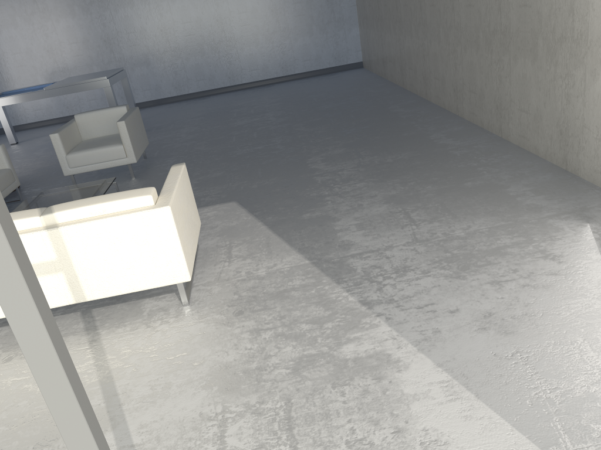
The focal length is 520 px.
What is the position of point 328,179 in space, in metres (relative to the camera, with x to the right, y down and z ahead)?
(0.23, -0.38, 4.36)

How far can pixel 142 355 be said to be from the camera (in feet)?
8.18

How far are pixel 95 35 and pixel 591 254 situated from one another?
8892 mm

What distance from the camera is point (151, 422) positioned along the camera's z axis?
207cm

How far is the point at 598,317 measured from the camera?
2.20 m

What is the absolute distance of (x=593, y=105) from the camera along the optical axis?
3268 millimetres

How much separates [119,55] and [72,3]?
3.55ft

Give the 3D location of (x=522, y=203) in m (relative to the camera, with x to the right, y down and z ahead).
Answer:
(1.42, -0.14, 3.34)

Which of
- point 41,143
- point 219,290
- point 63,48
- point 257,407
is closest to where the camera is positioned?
point 257,407

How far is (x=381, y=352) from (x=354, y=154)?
2.91 m

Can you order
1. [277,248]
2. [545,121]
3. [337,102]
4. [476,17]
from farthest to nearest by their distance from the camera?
1. [337,102]
2. [476,17]
3. [545,121]
4. [277,248]

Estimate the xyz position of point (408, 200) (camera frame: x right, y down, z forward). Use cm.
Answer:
(76, -18, 369)

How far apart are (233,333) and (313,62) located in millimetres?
7986

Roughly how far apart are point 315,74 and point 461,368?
8407mm

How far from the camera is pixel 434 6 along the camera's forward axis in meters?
5.61

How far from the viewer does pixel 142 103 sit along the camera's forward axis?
9.62 metres

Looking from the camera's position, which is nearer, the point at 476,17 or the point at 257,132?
the point at 476,17

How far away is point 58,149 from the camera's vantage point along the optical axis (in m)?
5.18

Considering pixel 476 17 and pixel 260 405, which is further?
pixel 476 17

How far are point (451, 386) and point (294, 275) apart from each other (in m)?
1.20

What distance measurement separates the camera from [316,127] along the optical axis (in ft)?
20.0

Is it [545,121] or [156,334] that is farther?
[545,121]

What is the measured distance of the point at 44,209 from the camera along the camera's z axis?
2698 mm
